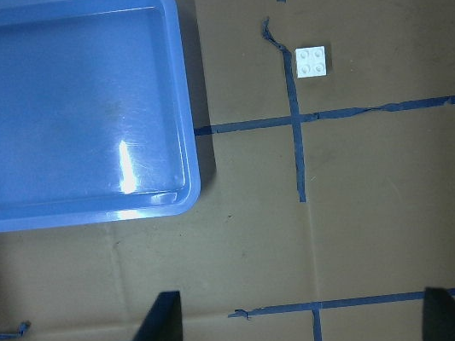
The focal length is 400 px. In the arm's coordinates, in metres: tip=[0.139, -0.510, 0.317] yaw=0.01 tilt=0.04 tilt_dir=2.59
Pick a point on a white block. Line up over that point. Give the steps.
White block: pixel (309, 59)
Going straight down, the gripper lands at: (289, 178)
Error right in the image ≈ 0.024 m
Error up in the image ≈ 0.137 m
Image right, in the arm's axes = (cos(yaw), sin(yaw)) = (cos(0.01), sin(0.01)) = (1.000, 0.010)
Image up, in the arm's axes = (-sin(yaw), cos(yaw)) = (-0.010, 1.000)
Move = error right × image right + error up × image up = 0.024 × (1.000, 0.010) + 0.137 × (-0.010, 1.000) = (0.023, 0.137) m
Goal = tip + move = (0.139, -0.510) + (0.023, 0.137) = (0.162, -0.373) m
Distance to move = √(0.023² + 0.137²) = 0.139 m
Lined up before moving (within 0.02 m)? 0.139 ≥ 0.02, so no
